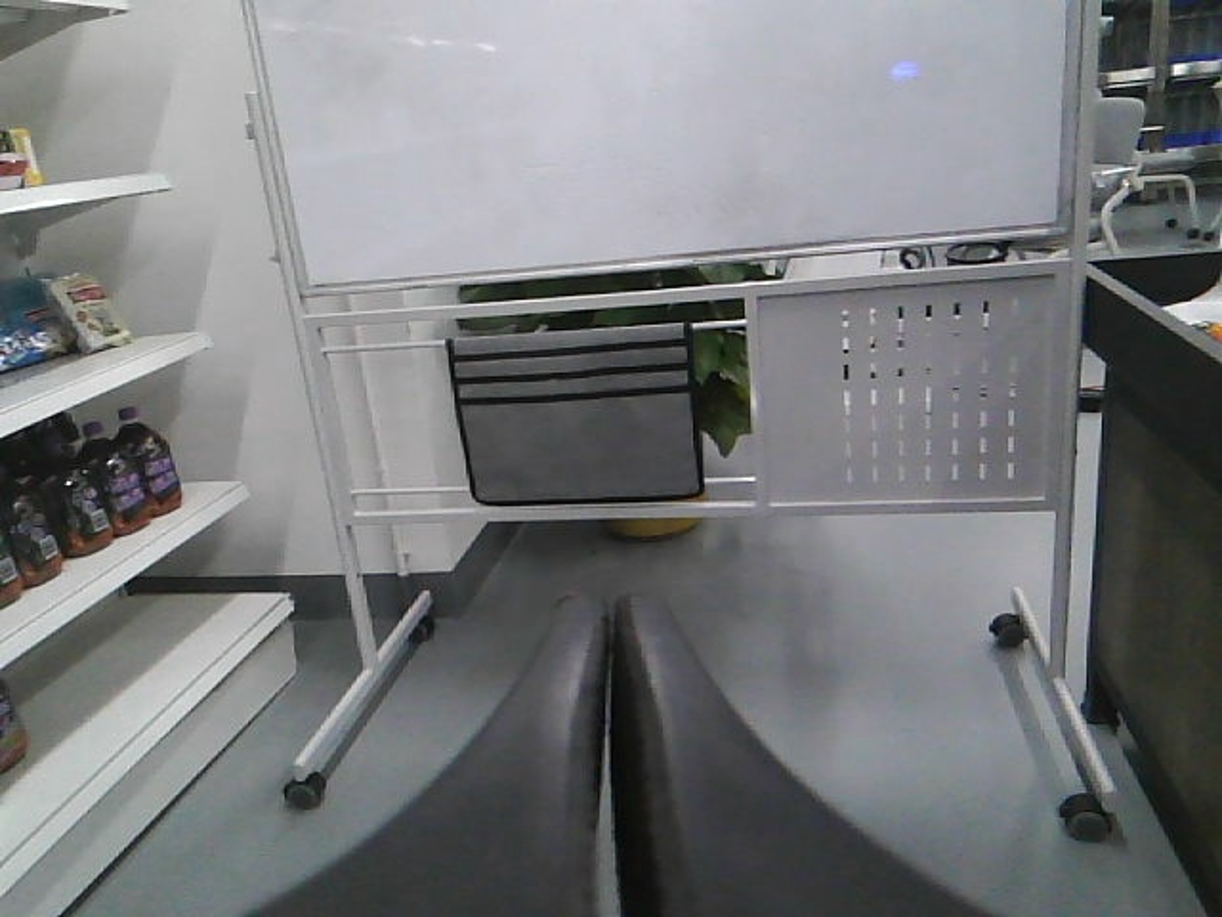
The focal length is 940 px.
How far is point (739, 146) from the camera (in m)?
1.342
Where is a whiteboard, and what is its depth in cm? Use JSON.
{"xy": [461, 138], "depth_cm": 141.6}
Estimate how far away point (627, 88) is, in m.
1.348
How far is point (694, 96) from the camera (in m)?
1.333
